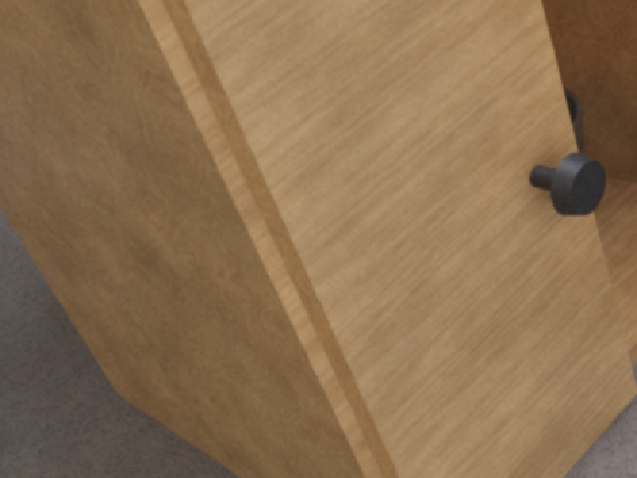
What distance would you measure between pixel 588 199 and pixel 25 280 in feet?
1.93

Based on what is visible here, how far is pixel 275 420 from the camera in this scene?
50.9cm

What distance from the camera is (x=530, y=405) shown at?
1.663 ft

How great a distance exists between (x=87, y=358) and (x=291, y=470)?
28.9cm

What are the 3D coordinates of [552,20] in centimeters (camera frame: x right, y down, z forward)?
(14.5, -13.5, 66.3)

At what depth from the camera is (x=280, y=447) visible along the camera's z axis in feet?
1.74

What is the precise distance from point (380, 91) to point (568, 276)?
0.16m

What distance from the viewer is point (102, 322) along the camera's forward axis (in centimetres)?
63.9

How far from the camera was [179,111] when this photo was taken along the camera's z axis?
14.57 inches

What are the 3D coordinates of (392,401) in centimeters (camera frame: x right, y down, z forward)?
(3.1, 6.8, 44.2)

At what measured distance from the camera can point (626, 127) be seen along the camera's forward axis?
0.67 metres

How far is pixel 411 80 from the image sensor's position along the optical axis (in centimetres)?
40.6

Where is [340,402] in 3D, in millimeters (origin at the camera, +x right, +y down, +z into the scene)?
(9, 68, 443)

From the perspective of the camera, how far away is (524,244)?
47.5cm

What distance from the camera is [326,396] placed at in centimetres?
43.7
